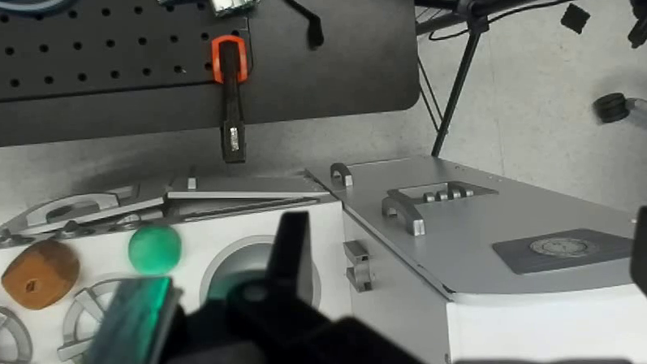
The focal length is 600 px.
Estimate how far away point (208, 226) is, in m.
0.792
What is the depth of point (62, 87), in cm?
49.3
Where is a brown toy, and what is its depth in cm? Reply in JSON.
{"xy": [38, 279], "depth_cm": 69.0}
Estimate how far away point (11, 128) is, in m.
0.492
